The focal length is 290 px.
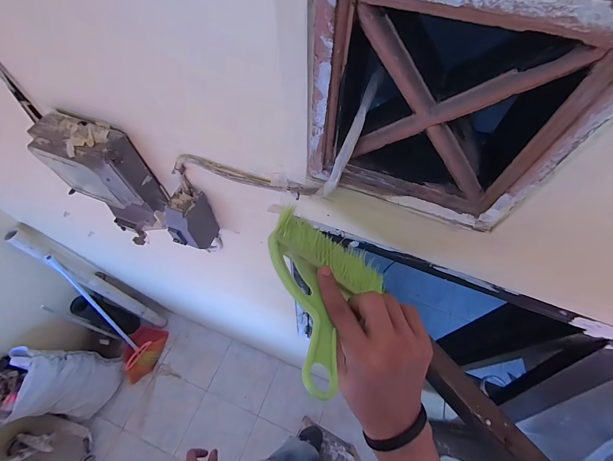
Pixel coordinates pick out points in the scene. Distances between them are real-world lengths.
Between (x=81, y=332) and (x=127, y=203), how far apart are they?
2258 millimetres

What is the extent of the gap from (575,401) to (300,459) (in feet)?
1.657

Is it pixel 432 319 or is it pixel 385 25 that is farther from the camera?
pixel 432 319

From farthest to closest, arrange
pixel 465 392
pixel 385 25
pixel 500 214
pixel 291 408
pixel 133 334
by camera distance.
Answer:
pixel 133 334, pixel 291 408, pixel 465 392, pixel 500 214, pixel 385 25

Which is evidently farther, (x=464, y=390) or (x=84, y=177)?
(x=84, y=177)

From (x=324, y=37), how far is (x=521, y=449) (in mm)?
459

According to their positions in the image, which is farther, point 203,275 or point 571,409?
point 203,275

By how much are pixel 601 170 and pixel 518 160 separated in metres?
0.128

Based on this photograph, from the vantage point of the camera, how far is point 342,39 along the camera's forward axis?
0.217m

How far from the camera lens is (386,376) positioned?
0.247m

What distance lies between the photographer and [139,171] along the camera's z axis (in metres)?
0.463

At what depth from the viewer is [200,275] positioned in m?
2.314

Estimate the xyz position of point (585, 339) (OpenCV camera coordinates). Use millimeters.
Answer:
(393, 154, 414)

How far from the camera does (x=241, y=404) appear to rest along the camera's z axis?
87.71 inches

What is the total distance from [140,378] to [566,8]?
2.900m

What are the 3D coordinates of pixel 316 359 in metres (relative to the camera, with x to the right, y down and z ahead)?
(0.008, 0.102, 0.233)

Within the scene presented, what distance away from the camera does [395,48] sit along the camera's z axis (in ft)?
0.712

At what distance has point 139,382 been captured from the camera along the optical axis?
7.629 ft

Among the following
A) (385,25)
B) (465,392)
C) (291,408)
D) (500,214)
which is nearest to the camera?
(385,25)

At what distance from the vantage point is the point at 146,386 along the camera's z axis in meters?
2.329

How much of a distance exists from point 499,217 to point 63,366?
2639 mm

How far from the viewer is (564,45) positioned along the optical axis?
0.181 metres

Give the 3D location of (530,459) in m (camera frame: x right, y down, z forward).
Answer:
(0.245, 0.251, 0.323)
